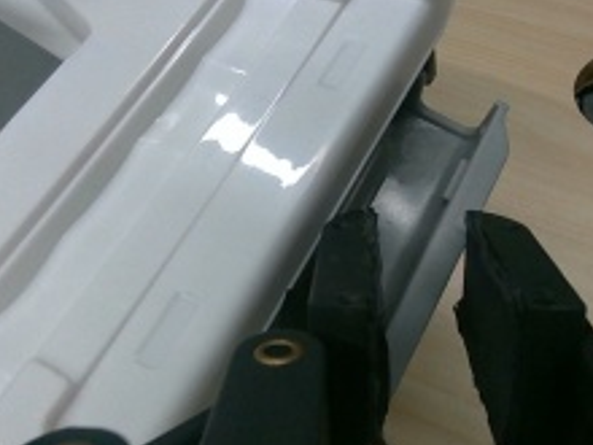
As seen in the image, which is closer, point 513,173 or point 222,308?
point 222,308

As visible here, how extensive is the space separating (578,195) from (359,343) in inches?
7.08

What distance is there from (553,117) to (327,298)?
201 mm

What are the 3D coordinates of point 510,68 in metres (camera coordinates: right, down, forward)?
(0.097, -0.070, 0.256)

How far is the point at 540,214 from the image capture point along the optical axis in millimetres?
219

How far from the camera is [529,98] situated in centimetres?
24.6

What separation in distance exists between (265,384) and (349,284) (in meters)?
0.020

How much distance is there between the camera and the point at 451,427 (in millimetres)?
191

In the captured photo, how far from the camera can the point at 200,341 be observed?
8.9 cm

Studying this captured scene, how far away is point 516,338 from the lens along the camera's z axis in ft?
0.232

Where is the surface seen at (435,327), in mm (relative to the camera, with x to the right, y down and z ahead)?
(51, 38, 209)

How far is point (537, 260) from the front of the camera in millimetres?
81

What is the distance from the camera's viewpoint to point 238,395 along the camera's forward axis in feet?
0.206

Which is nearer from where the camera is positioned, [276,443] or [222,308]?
[276,443]

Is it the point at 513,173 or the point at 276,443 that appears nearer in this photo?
the point at 276,443

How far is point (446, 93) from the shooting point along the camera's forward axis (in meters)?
0.258

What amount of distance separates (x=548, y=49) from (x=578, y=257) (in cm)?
10.5

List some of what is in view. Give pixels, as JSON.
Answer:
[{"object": "grey side latch", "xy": [448, 187]}]
